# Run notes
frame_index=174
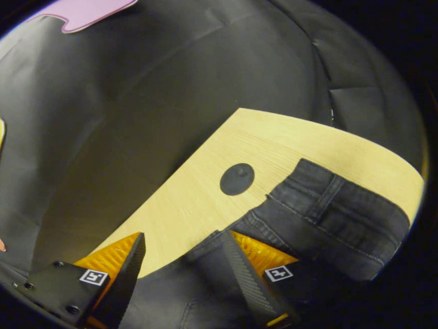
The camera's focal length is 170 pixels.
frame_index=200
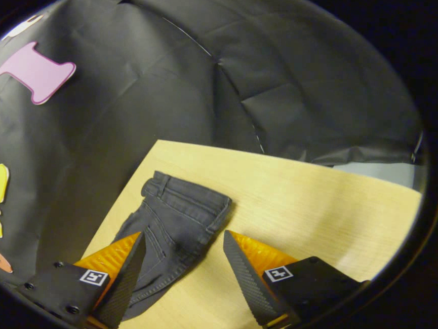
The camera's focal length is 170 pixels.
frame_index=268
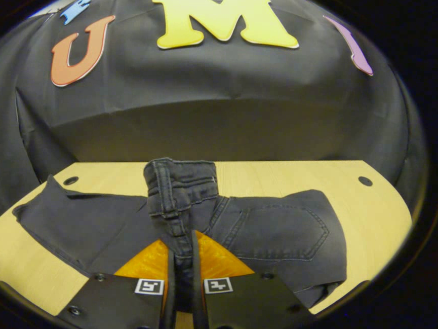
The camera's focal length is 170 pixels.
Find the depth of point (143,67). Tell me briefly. 0.311 meters from the camera.
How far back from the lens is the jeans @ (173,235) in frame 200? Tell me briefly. About 0.189 meters.
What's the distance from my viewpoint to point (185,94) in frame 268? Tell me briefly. Maybe 0.355 meters.
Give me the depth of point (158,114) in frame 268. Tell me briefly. The depth is 0.382 meters.
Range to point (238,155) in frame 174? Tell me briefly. 0.270 meters, roughly.
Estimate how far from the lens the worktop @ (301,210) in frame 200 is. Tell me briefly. Close to 0.142 meters.
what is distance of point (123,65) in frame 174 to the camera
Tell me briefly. Around 0.189 meters.
